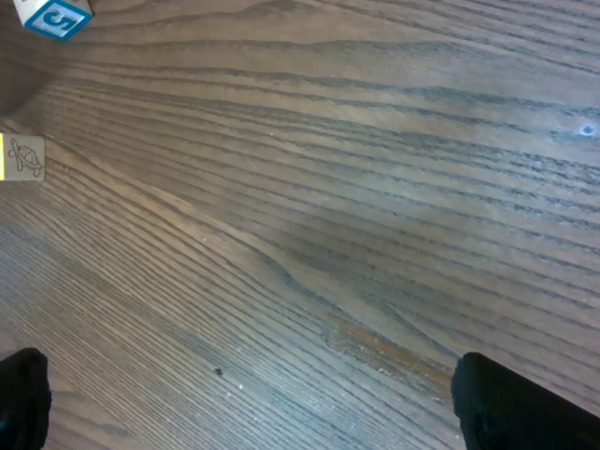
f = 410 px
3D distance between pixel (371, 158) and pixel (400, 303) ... 3 inches.
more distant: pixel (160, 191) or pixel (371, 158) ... Pixel (160, 191).
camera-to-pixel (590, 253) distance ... 7 inches.
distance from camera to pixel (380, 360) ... 8 inches.
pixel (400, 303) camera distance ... 8 inches.
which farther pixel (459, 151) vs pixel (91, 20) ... Pixel (91, 20).
